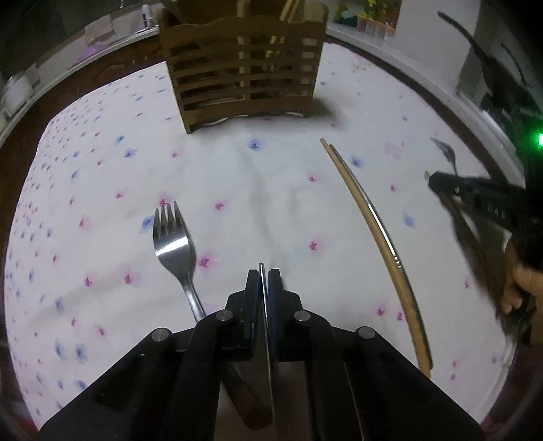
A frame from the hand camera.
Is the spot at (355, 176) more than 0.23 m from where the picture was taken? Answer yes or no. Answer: No.
